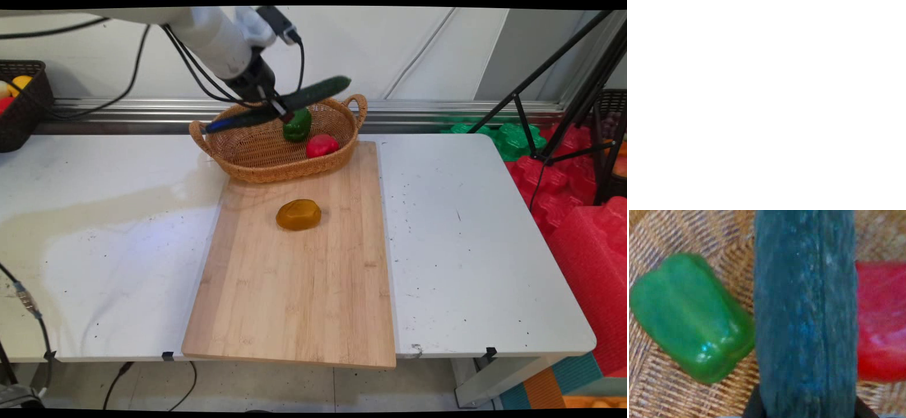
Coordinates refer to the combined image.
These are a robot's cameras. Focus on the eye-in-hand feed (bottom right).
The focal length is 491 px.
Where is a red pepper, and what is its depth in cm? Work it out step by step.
Location: (896, 321)
Edge pixels: (898, 261), (899, 380)
Size in the image = sqrt((899 - 898)^2 + (380 - 261)^2) = 119 px
Real size: about 7.0 cm
Distance from the camera = focal length * real size / size in the image = 491 * 7.0 / 119 = 28.9 cm
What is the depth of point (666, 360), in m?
0.377
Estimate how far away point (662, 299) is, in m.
0.322
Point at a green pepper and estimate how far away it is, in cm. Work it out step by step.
Location: (693, 317)
Edge pixels: (653, 270), (734, 366)
Size in the image = sqrt((734 - 653)^2 + (366 - 270)^2) = 126 px
Real size: about 8.6 cm
Distance from the camera = focal length * real size / size in the image = 491 * 8.6 / 126 = 33.5 cm
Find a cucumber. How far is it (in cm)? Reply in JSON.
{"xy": [806, 292], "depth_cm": 14.4}
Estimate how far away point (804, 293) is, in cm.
14.4
